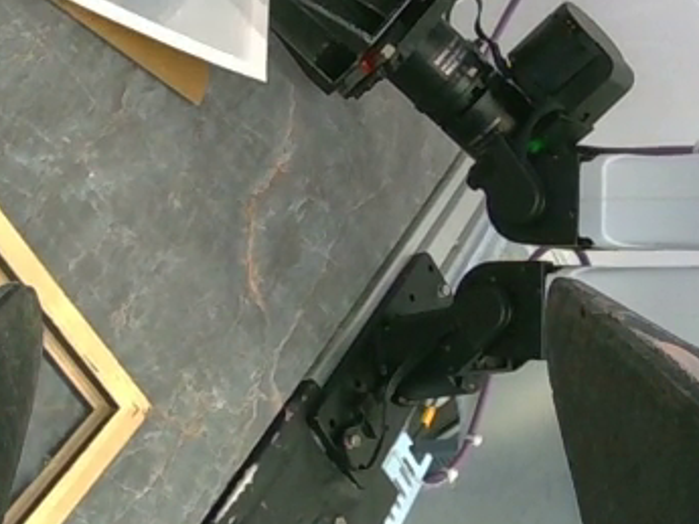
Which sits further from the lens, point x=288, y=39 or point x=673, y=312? Point x=288, y=39.
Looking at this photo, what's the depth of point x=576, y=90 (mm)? Approximately 562 mm.
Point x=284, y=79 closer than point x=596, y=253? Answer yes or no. Yes.
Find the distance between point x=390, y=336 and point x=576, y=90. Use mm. Approximately 213 mm.
